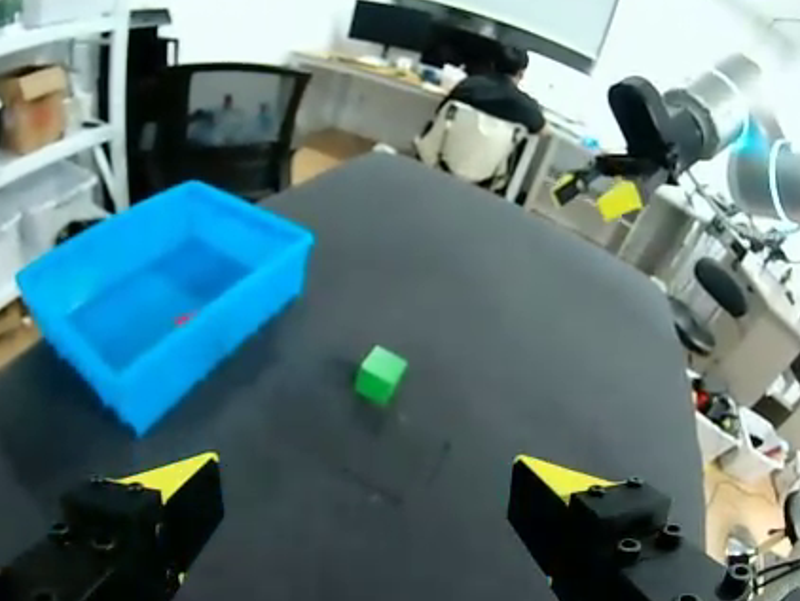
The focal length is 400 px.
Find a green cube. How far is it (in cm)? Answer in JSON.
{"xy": [380, 376], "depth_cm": 31.2}
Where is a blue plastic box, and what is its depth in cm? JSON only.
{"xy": [152, 294], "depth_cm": 35.2}
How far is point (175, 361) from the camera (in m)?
0.256
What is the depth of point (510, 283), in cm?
52.5
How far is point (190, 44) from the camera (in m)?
1.646
